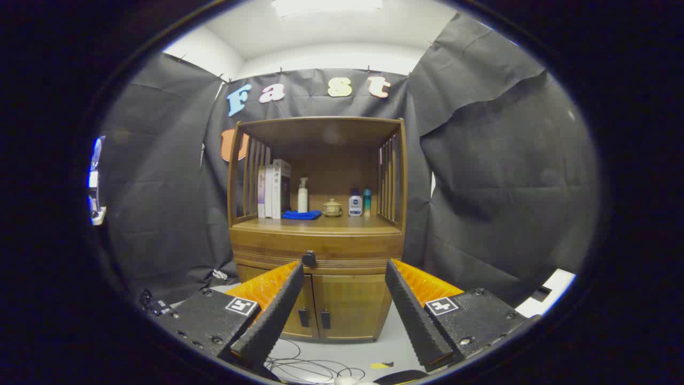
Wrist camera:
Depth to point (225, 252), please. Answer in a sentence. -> The estimated depth of point (225, 252) from the camera is 100.9 cm.
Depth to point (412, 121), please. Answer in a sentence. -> The estimated depth of point (412, 121) from the camera is 110.2 cm.
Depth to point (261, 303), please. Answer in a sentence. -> The estimated depth of point (261, 303) from the camera is 7.0 cm.
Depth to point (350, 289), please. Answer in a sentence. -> The estimated depth of point (350, 289) from the camera is 44.8 cm.
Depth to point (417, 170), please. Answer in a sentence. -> The estimated depth of point (417, 170) from the camera is 109.0 cm.
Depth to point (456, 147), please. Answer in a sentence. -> The estimated depth of point (456, 147) from the camera is 73.9 cm.
